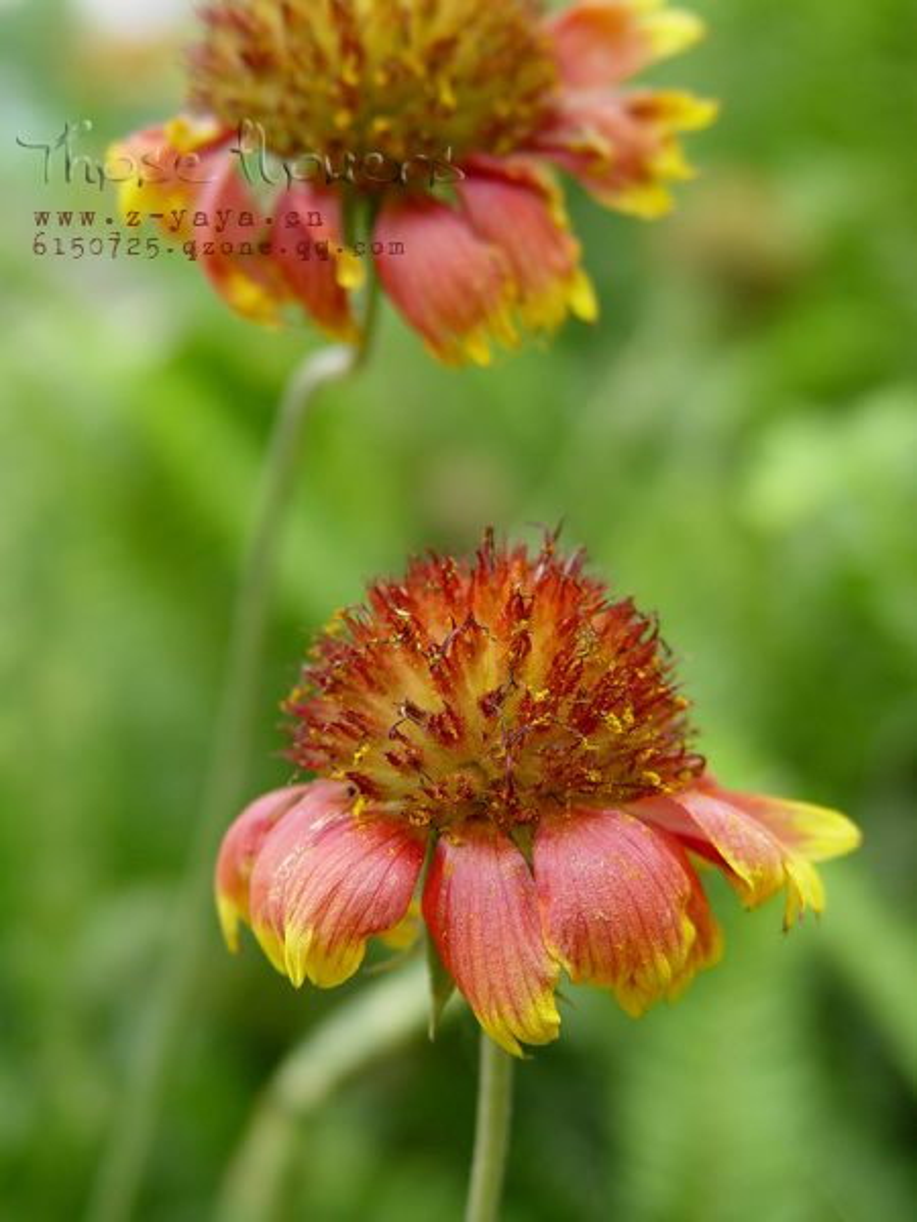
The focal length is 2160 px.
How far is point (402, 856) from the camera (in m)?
0.13
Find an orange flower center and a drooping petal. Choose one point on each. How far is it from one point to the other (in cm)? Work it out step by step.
Orange flower center: pixel (494, 693), depth ≈ 13.4 cm
Drooping petal: pixel (492, 933), depth ≈ 12.5 cm
Gap in the image plane ≈ 1.4 cm
Depth gap = 13.4 − 12.5 = 0.9 cm
Total distance = √(gap in the image plane² + depth gap²) = √(1.4² + 0.9²) = 1.7 cm
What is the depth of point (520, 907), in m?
0.13
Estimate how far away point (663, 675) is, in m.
0.14
